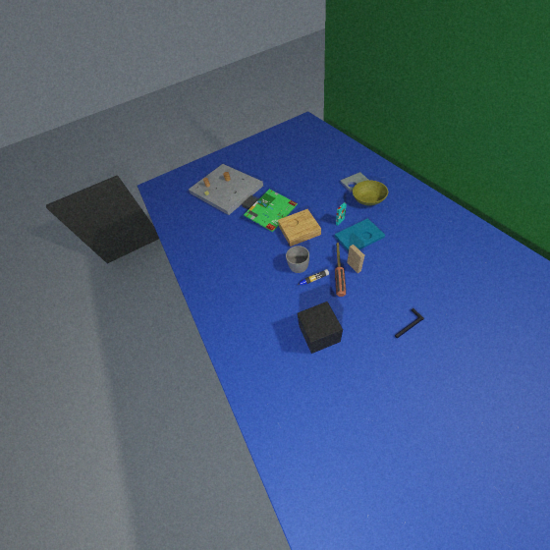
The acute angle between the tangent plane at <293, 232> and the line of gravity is 89 degrees.
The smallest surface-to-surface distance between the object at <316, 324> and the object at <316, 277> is 9.6 cm.
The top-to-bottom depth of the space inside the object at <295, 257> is 4.1 cm.
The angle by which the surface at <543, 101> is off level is 90 degrees.
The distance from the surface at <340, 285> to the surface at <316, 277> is 6.4 cm.
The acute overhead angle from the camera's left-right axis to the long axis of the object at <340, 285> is 86 degrees.
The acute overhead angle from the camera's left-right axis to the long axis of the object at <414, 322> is 32 degrees.
